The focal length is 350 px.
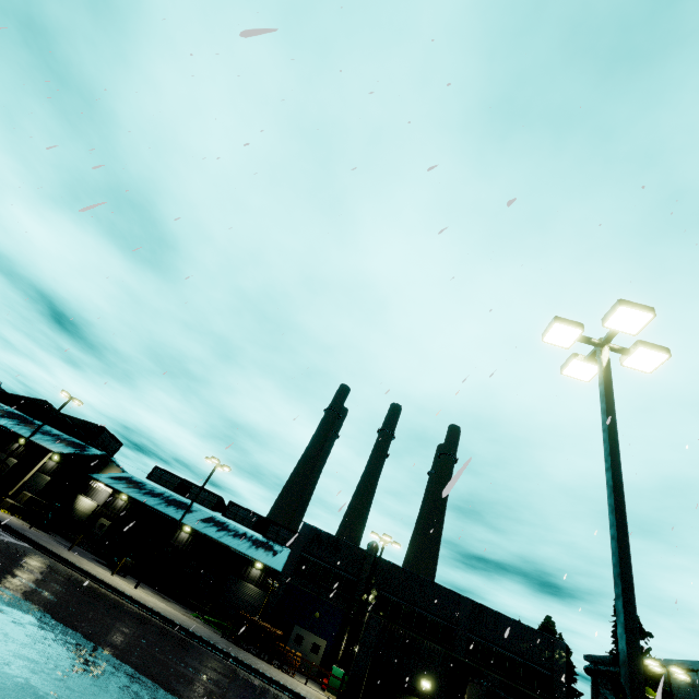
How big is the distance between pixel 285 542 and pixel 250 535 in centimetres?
542

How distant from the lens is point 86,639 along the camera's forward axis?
1103 centimetres

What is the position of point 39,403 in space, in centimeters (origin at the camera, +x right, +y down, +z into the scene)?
(-3859, 674, 4356)

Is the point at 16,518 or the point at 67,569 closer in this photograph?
the point at 67,569

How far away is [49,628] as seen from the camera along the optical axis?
10312mm

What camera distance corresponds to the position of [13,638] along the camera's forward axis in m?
8.51

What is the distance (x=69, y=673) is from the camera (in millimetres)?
8250

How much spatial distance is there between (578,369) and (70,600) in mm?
20744

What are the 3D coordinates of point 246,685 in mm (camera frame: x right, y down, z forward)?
(-4690, 15262, 15883)

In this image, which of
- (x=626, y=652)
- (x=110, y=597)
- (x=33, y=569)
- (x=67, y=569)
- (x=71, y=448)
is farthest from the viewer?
(x=71, y=448)

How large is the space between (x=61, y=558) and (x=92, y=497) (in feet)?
73.1

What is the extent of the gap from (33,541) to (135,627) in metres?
12.4

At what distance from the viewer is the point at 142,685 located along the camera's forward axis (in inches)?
385

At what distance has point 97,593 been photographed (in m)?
18.5

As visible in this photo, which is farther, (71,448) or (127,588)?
(71,448)

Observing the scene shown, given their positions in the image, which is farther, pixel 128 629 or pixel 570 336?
pixel 128 629

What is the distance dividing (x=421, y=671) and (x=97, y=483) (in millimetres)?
38414

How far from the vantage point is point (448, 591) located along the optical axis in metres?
32.1

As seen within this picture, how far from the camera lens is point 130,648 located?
12.4 m

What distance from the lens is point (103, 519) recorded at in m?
41.1

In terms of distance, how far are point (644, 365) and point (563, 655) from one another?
3512cm

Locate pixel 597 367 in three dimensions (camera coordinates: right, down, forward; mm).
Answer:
(5532, 401, 7781)

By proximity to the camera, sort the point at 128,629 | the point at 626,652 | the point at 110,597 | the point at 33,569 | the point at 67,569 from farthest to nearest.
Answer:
the point at 67,569 → the point at 110,597 → the point at 33,569 → the point at 128,629 → the point at 626,652
